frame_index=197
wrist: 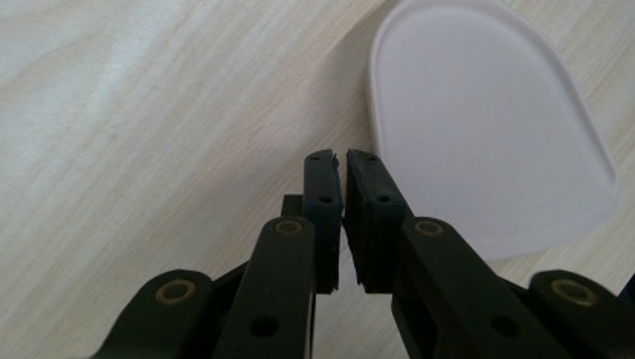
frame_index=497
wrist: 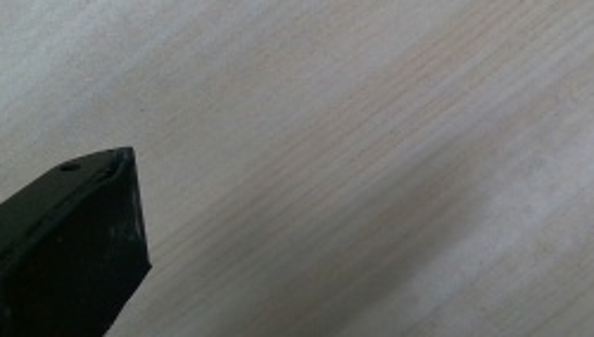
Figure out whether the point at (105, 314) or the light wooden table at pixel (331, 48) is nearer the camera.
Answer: the point at (105, 314)
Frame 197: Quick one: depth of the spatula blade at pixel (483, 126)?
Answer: approximately 143 mm
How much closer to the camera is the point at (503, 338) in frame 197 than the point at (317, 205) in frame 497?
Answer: 81 mm
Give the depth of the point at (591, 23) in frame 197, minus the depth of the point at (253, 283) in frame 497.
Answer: 21 mm
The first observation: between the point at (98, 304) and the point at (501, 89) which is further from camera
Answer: the point at (501, 89)
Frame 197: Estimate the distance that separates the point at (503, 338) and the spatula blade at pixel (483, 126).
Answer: approximately 115 mm
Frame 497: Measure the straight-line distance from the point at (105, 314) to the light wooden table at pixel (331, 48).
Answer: approximately 79 mm
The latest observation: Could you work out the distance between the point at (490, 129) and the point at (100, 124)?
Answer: approximately 96 mm
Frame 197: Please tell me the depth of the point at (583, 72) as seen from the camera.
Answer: approximately 151 mm
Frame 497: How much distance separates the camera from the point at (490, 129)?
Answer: approximately 130 mm
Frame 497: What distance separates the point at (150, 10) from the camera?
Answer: approximately 128 mm
